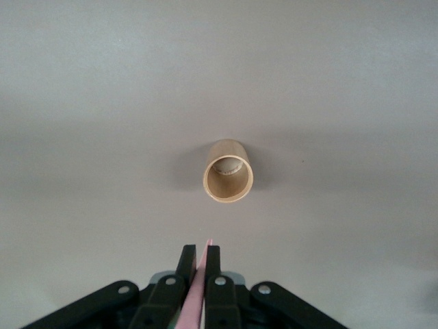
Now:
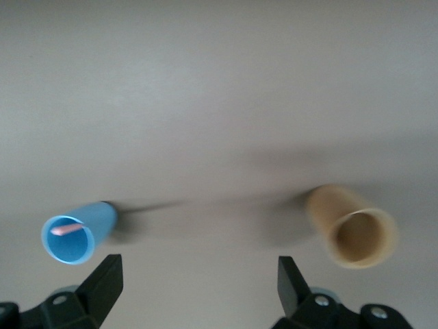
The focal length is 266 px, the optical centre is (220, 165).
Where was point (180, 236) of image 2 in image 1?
[102, 172]
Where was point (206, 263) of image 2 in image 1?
[125, 198]
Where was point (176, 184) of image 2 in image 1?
[99, 126]
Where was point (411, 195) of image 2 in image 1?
[296, 153]
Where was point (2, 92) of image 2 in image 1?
out of view
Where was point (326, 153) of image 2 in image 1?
[229, 110]
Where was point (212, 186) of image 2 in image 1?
[131, 131]
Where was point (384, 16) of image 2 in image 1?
out of view
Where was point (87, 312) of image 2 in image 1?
on the gripper
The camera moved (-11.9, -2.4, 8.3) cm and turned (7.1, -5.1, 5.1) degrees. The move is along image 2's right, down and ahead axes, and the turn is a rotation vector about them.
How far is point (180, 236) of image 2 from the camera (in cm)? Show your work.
Same point in image 1: (102, 172)
Lens distortion: small
With the camera's turn undone = (102, 172) rotated by (-7.1, 5.1, -5.1) degrees = (130, 214)
Disparity in x = 130 - 180 = -50 px
Pixels from centre = 130 - 220 = -90 px
Depth = (focal length × move right - pixels from centre × move ahead) / disparity = (266 × (-11.9) - (-90) × 8.3) / (-50) = (-3165.4 - (-747)) / (-50) = -2418.4 / (-50) = 48.4 cm
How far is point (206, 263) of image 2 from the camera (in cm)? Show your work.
Same point in image 1: (125, 198)
Lens distortion: small
With the camera's turn undone = (125, 198) rotated by (-7.1, 5.1, -5.1) degrees = (154, 238)
Disparity in x = 154 - 206 = -52 px
Pixels from centre = 154 - 220 = -66 px
Depth = (focal length × move right - pixels from centre × move ahead) / disparity = (266 × (-11.9) - (-66) × 8.3) / (-52) = (-3165.4 - (-547.8)) / (-52) = -2617.6 / (-52) = 50.3 cm
